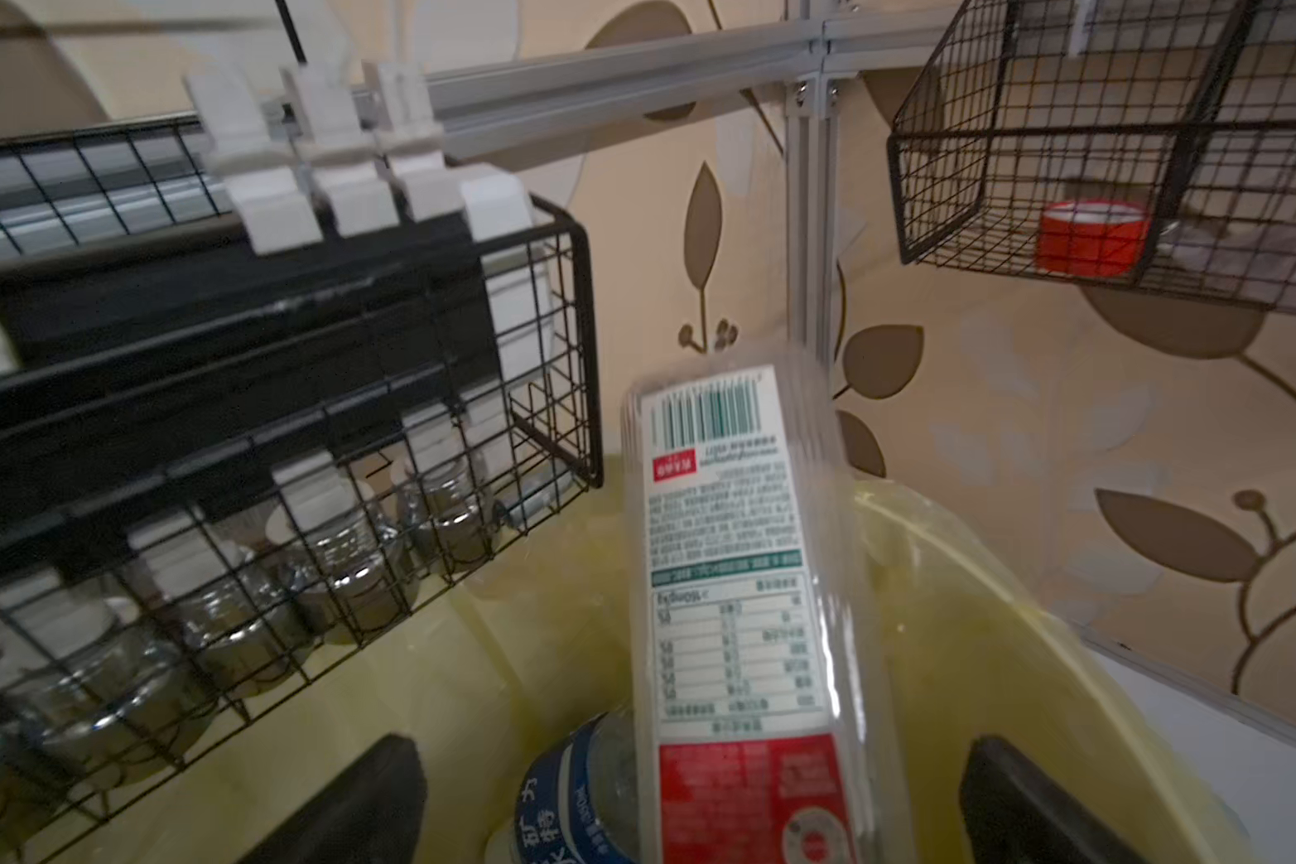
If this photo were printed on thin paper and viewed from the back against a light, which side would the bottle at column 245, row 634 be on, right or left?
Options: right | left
right
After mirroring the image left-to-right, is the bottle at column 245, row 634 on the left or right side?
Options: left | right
right
